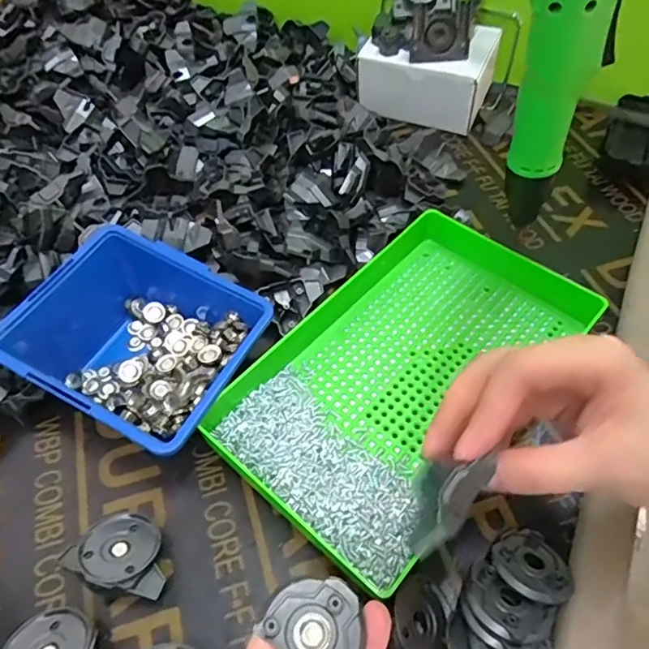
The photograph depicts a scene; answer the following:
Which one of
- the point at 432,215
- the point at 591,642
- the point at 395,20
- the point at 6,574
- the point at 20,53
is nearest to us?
the point at 591,642

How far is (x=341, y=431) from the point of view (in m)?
0.34

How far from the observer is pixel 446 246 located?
42.1 cm

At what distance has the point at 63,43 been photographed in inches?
22.36

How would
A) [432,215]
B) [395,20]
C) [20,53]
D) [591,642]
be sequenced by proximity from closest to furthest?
[591,642] → [432,215] → [395,20] → [20,53]

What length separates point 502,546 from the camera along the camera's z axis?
0.952ft

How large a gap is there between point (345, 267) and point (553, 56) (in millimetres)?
200

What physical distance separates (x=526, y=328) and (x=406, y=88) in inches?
11.25

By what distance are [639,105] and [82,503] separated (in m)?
0.60

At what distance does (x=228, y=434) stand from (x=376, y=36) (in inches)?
16.11

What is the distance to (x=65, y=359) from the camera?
16.33 inches

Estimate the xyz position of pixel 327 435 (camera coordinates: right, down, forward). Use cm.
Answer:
(0.2, 6.9, 33.4)

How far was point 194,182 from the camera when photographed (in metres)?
0.49

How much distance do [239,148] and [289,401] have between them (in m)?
0.27

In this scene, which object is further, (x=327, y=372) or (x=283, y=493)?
(x=327, y=372)

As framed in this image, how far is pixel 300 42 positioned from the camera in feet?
1.98

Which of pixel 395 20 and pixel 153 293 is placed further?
pixel 395 20

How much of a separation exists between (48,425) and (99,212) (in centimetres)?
18.7

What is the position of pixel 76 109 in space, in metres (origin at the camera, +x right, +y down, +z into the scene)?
(-0.250, -0.216, 0.542)

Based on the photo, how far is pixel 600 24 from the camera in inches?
10.60

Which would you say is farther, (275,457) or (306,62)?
(306,62)

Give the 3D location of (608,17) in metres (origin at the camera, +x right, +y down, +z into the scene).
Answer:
(0.140, -0.152, 0.266)

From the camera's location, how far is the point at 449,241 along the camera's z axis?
416 mm
